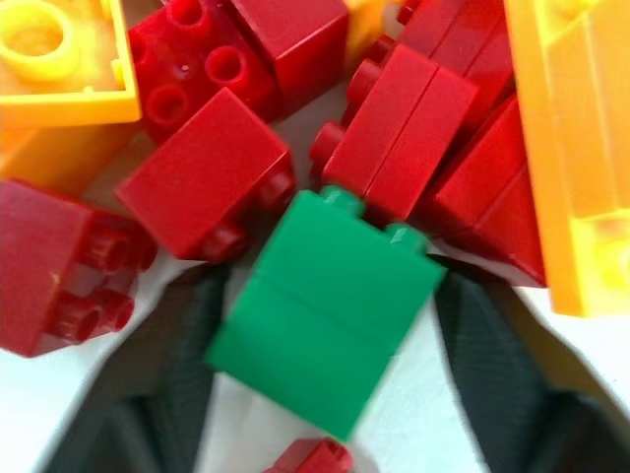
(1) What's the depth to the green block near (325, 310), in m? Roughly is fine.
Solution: 0.08 m.
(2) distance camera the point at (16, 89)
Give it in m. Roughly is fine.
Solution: 0.07 m.
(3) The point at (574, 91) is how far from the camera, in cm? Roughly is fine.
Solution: 7 cm.
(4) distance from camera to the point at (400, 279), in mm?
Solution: 77 mm.
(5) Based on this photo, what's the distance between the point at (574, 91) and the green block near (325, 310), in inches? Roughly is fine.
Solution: 2 in.
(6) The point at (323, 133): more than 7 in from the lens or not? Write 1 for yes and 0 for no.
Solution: 0
